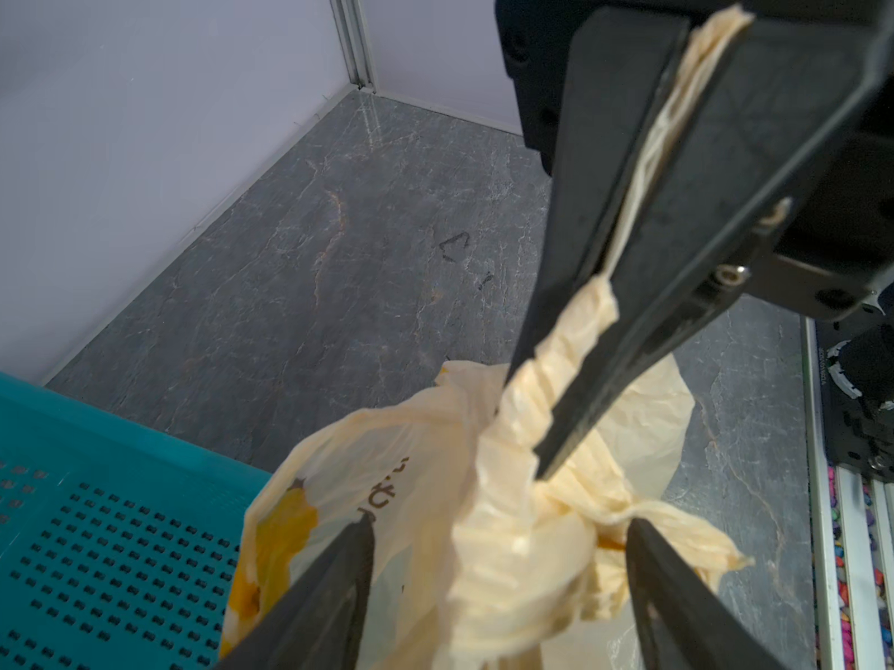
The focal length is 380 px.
**Question:** Please tell me the depth of the teal perforated basket at (x=95, y=512) as seen from the camera.
**Answer:** Measured from the camera, the teal perforated basket at (x=95, y=512) is 30.9 cm away.

**Question:** what's the side-to-side gap from the fingers to the teal perforated basket at (x=95, y=512)
**Answer:** To line the gripper up with the teal perforated basket at (x=95, y=512), it needs to move 32.3 cm left.

